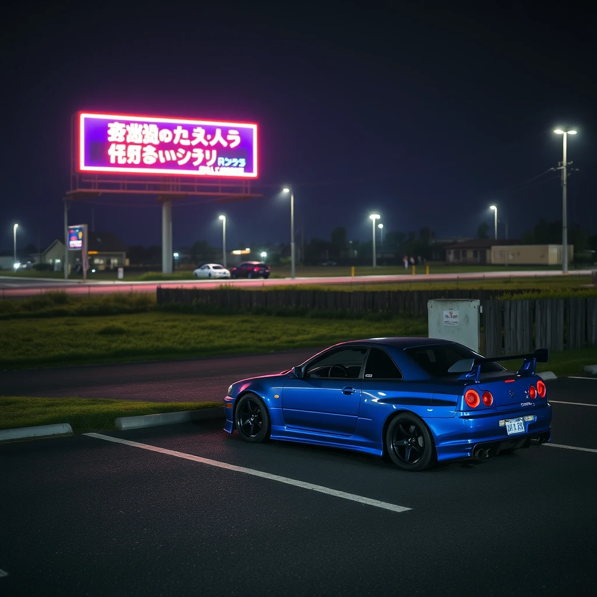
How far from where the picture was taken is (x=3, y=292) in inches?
1975

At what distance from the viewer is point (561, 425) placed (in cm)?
1055

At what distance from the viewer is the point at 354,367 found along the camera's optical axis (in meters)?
9.19

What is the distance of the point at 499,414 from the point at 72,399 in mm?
7506

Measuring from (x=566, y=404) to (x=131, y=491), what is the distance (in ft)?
24.2

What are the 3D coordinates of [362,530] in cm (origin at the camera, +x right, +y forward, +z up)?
(50, 623, -179)

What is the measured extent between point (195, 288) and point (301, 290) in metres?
6.50

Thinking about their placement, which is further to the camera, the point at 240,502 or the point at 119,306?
the point at 119,306

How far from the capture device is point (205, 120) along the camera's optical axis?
6931 cm

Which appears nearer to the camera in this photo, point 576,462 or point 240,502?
point 240,502

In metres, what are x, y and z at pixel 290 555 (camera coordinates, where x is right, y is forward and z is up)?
(-0.06, 5.65, -1.80)

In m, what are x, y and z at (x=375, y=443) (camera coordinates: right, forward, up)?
(0.81, 8.54, -1.54)

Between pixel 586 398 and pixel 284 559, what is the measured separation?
867 cm

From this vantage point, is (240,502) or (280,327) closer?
(240,502)

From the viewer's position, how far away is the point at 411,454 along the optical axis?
8312 millimetres

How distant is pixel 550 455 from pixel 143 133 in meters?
61.7

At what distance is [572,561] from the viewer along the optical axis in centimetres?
541

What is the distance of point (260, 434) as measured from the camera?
9.73 metres

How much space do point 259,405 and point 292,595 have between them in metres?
4.89

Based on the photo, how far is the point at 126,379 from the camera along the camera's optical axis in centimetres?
1627

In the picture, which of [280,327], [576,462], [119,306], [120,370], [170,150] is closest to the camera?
[576,462]

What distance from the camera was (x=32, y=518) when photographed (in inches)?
263

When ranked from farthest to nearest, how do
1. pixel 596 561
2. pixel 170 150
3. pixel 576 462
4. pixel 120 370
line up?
pixel 170 150 > pixel 120 370 > pixel 576 462 > pixel 596 561
